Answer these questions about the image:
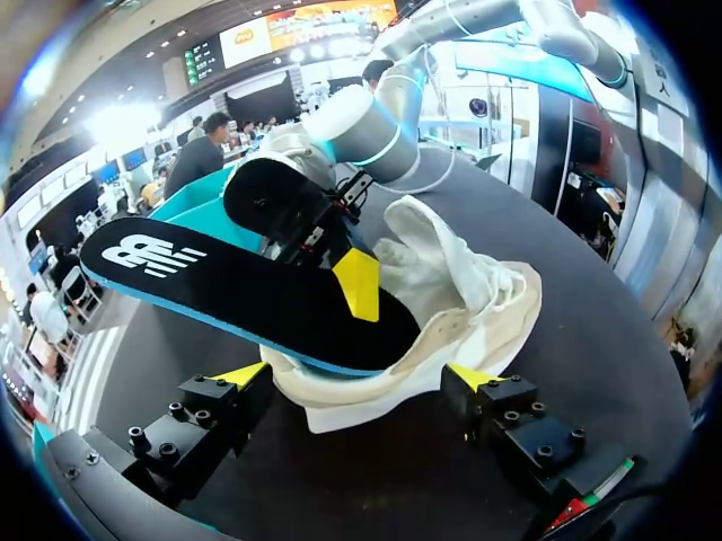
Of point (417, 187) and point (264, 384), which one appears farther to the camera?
point (417, 187)

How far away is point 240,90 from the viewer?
4.30 metres

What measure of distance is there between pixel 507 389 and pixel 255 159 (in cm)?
20.3

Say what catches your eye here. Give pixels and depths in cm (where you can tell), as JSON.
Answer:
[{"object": "shoe", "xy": [451, 293]}, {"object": "insole", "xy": [227, 283], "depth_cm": 10.3}]

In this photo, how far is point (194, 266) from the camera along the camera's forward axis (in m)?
0.10

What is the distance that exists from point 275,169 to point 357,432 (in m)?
0.23

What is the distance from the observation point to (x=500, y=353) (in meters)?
0.17

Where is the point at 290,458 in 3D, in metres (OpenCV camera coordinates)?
(-0.062, 0.166, 0.164)

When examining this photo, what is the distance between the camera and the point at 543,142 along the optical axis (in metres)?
1.21

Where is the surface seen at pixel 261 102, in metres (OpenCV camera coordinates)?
(-2.474, -4.423, 4.493)

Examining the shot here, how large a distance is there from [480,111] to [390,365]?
401.7 cm

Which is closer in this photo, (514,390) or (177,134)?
(514,390)

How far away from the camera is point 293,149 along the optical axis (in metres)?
0.24

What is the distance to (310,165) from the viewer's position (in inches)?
9.72

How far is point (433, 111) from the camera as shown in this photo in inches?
155.06

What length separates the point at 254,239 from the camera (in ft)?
1.41

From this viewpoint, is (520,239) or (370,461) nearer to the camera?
(370,461)

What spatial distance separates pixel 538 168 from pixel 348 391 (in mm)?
2097
